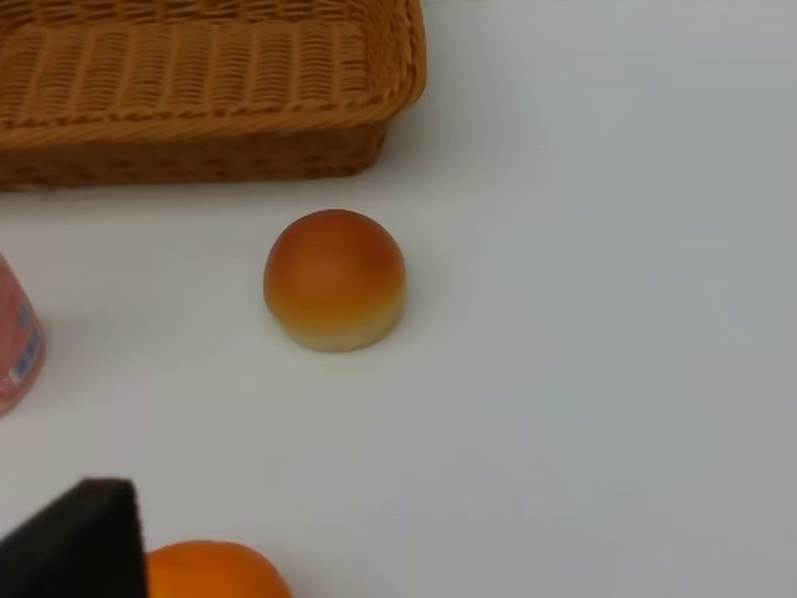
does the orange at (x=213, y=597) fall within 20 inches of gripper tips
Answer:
yep
